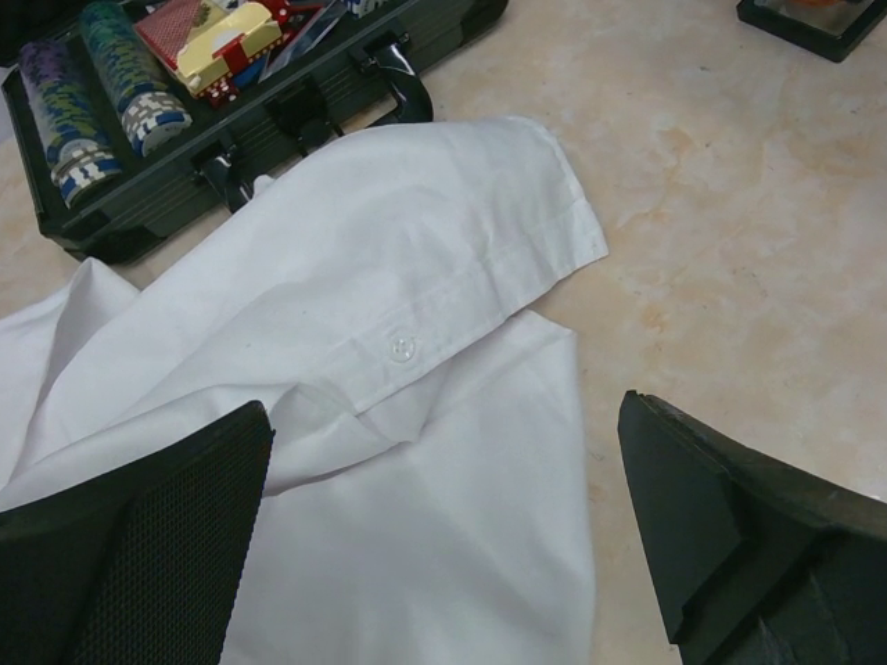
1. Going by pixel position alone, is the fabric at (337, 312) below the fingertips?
No
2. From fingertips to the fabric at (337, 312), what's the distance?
Approximately 108 mm
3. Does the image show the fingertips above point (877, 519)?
Yes
